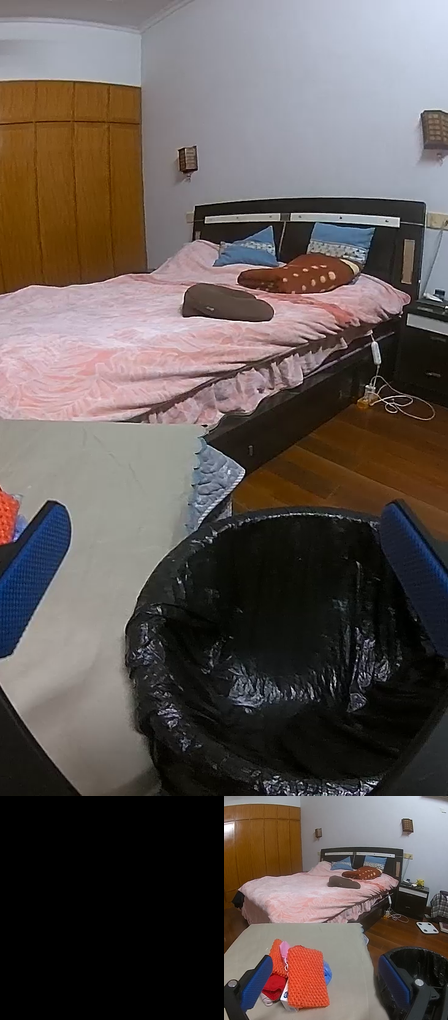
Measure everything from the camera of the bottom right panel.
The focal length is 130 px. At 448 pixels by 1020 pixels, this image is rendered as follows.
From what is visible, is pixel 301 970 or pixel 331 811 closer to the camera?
pixel 301 970

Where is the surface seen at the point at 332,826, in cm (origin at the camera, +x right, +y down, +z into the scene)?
(-4.1, -188.9, 262.3)

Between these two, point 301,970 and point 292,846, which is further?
point 292,846

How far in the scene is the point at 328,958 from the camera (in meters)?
0.410

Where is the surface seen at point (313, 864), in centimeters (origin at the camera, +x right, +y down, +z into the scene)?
(-58.6, -118.9, 336.6)

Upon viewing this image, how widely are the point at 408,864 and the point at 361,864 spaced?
2.860 feet

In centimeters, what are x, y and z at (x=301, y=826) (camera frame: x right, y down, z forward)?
(-95.2, -242.1, 321.1)

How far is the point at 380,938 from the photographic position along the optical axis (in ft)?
4.397

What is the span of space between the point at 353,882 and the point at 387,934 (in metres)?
0.698

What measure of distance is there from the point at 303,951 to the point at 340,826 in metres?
2.914

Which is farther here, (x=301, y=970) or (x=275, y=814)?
(x=275, y=814)

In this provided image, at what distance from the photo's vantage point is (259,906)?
87.5 cm

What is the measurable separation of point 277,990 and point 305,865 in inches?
147.34

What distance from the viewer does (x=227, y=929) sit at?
146.9 centimetres

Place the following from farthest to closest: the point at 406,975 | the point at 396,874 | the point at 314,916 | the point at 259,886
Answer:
the point at 396,874 → the point at 259,886 → the point at 314,916 → the point at 406,975

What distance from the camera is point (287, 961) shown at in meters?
0.273

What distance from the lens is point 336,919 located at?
993 mm

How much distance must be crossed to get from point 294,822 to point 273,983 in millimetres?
3953

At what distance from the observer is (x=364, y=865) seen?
2199mm

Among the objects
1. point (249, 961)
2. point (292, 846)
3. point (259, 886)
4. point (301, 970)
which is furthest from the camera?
point (292, 846)

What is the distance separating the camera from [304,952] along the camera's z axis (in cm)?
29.8

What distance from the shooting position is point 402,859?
75.53 inches

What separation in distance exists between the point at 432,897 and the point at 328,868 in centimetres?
198.8
